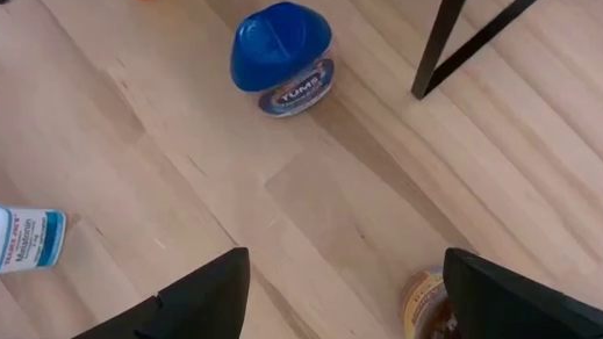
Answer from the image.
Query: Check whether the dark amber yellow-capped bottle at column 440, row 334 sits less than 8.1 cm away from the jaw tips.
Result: no
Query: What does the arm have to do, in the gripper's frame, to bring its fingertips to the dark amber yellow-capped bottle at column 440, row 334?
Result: right: 5.1 cm; down: 7.3 cm; forward: 5.3 cm
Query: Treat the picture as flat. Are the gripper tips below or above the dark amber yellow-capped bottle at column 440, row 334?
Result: above
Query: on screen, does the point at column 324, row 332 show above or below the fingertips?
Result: below
